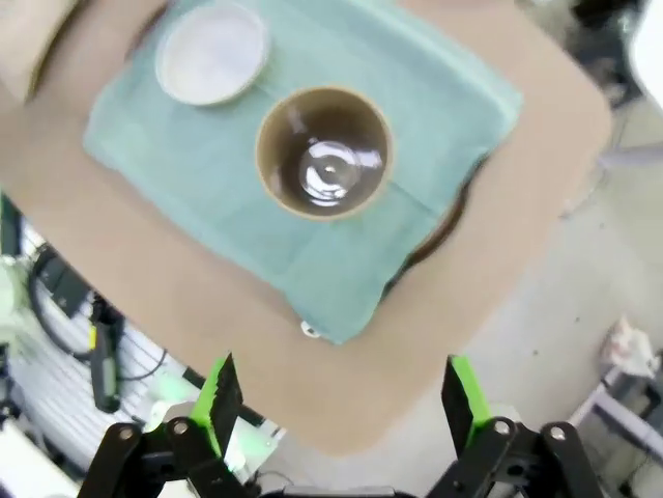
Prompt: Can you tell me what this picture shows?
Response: A gripper with black and bright green fingers is above a tan table, where a brown cup and a round white dish or lid sit on a teal cloth, with cluttered equipment around the table.

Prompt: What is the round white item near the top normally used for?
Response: Covering a container or holding food

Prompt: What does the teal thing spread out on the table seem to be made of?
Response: It seems to be made of fabric.

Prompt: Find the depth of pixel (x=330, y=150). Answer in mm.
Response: Around 369 mm

